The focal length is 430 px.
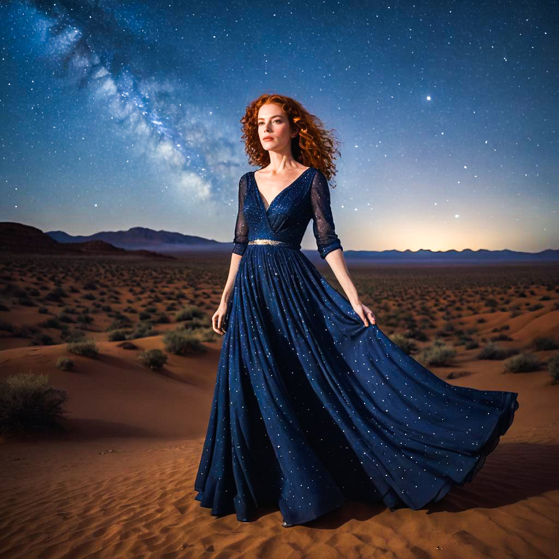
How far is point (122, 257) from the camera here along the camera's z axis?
78.0m

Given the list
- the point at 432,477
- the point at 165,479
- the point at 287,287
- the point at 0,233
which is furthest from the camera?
the point at 0,233

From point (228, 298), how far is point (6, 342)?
45.3 ft

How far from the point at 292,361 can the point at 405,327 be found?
61.2 feet

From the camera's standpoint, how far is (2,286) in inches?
944

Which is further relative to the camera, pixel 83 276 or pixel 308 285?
pixel 83 276

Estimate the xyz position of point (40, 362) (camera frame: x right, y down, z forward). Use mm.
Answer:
(-5100, 1762, 9211)

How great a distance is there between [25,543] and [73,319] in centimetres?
1758

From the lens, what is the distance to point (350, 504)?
2951mm

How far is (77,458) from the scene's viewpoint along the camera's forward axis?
5.62m

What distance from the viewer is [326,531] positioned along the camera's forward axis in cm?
269

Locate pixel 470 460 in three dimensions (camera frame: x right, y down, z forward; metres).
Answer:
(1.13, 1.07, 2.55)

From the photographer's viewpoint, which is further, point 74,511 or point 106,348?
point 106,348

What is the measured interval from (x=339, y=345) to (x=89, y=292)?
27367 mm

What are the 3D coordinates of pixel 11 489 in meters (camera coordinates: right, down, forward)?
(-2.64, 2.08, 4.27)

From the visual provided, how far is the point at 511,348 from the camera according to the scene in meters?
14.2

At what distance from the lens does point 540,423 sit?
22.5 feet

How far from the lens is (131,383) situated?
9383mm

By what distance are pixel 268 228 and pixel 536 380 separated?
30.7ft

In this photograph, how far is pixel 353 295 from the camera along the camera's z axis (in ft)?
9.70

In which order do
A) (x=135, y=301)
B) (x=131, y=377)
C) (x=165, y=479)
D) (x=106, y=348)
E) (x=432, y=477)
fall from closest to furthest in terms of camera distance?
(x=432, y=477) < (x=165, y=479) < (x=131, y=377) < (x=106, y=348) < (x=135, y=301)

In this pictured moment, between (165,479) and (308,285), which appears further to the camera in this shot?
(165,479)

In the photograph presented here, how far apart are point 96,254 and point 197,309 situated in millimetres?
60839
